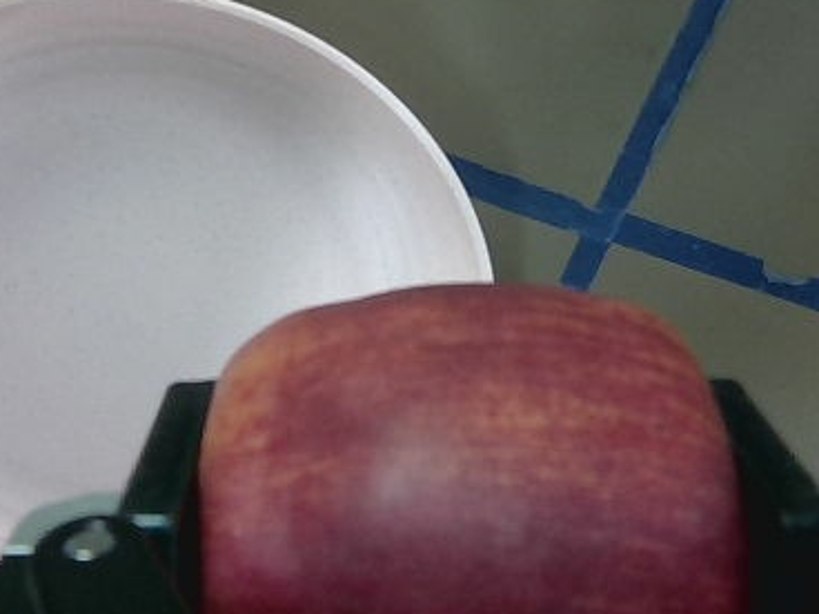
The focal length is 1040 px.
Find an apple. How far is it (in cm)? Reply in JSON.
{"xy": [470, 490], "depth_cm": 11.8}
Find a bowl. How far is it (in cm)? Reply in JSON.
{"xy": [38, 212], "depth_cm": 28.1}
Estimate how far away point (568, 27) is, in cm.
28.7
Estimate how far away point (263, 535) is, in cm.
12.0
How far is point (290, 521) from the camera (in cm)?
11.9
